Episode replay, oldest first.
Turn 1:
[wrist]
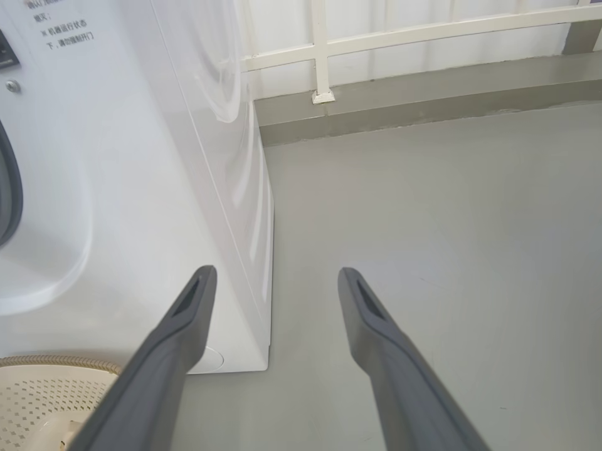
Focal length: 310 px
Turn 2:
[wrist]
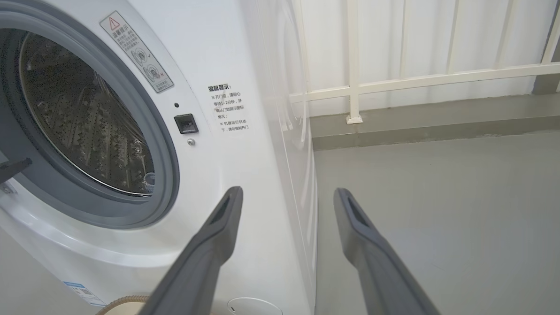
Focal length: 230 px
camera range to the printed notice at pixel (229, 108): 8.4 inches
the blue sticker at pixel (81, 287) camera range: 19.8 inches
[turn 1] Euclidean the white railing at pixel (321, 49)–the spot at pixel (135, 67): 32.4 inches
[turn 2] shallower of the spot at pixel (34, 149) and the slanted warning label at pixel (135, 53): the slanted warning label at pixel (135, 53)
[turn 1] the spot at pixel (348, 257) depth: 24.0 inches
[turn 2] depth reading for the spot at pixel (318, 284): 20.6 inches
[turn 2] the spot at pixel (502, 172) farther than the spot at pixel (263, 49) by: 20.1 inches
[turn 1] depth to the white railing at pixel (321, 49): 33.9 inches
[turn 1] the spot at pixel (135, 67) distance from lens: 6.2 inches
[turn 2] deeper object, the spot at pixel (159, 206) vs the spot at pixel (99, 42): the spot at pixel (159, 206)
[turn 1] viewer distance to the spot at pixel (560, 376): 16.2 inches
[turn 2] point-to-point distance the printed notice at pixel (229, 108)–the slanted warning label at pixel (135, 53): 4.2 inches
